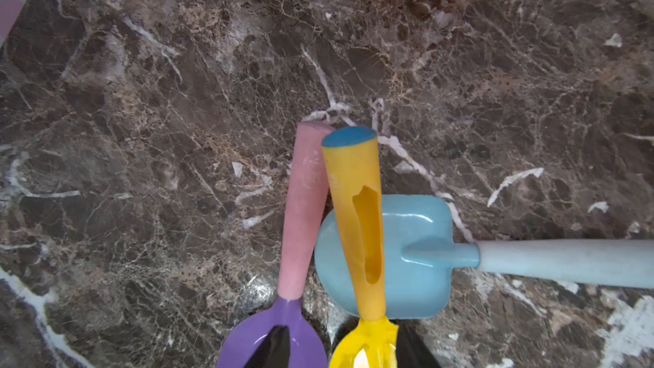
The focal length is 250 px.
If the purple shovel at pixel (307, 193) were picked up and set down at the pale blue shovel at pixel (627, 263), which way would it have moved across the image: left or right?
right

Would moving right or moving left take the gripper away from the yellow shovel at pixel (363, 363)?
left

The yellow shovel at pixel (363, 363) stays where it is. Does the purple shovel at pixel (307, 193) need to move up or down in the image to get there?
down

If the purple shovel at pixel (307, 193) is your reference, is the pale blue shovel at pixel (627, 263) up or down in this image?
down

